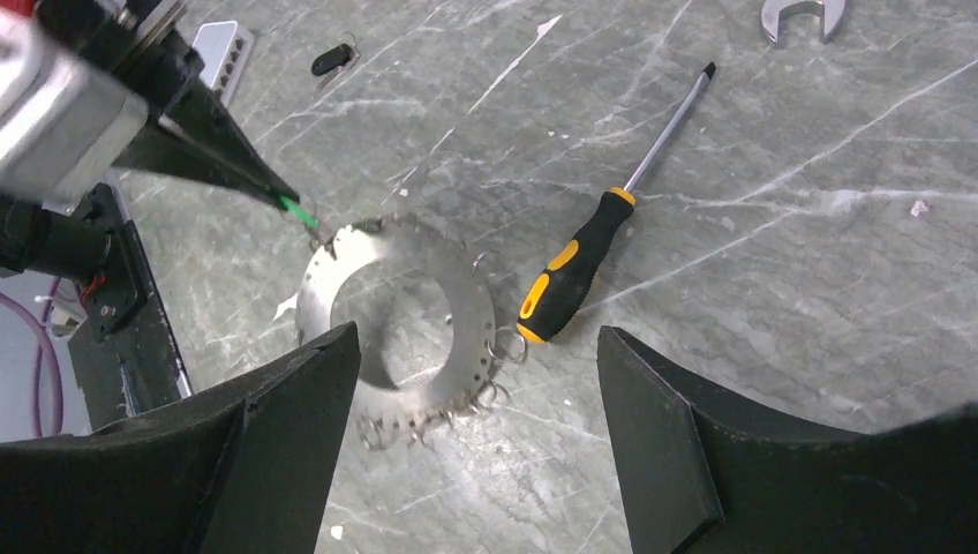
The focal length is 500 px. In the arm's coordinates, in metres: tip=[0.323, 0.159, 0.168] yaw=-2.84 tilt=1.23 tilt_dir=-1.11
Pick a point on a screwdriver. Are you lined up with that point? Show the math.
Screwdriver: pixel (558, 291)
Where the gripper would land if lowered vertically: (604, 388)
Offset right in the image ≈ -0.015 m
Offset up in the image ≈ 0.052 m
Image right, in the arm's axes = (cos(yaw), sin(yaw)) = (cos(-2.84), sin(-2.84)) = (-0.955, -0.297)
Image up, in the arm's axes = (-sin(yaw), cos(yaw)) = (0.297, -0.955)
Move = offset right × image right + offset up × image up = -0.015 × (-0.955, -0.297) + 0.052 × (0.297, -0.955) = (0.030, -0.045) m
Goal = tip + move = (0.323, 0.159) + (0.030, -0.045) = (0.353, 0.114) m
Length of the move = √(0.030² + (-0.045)²) = 0.054 m
Lined up (within 0.02 m)? 0.054 ≥ 0.02, so no
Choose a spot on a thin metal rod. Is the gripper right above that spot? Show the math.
Thin metal rod: pixel (704, 75)
Where the gripper would land if lowered vertically: (604, 388)
Offset right in the image ≈ 0.078 m
Offset up in the image ≈ 0.182 m
Image right, in the arm's axes = (cos(yaw), sin(yaw)) = (cos(-2.84), sin(-2.84)) = (-0.955, -0.297)
Image up, in the arm's axes = (-sin(yaw), cos(yaw)) = (0.297, -0.955)
Move = offset right × image right + offset up × image up = 0.078 × (-0.955, -0.297) + 0.182 × (0.297, -0.955) = (-0.020, -0.197) m
Goal = tip + move = (0.323, 0.159) + (-0.020, -0.197) = (0.303, -0.038) m
Length of the move = √((-0.020)² + (-0.197)²) = 0.198 m
Lined up (within 0.02 m)? 0.198 ≥ 0.02, so no
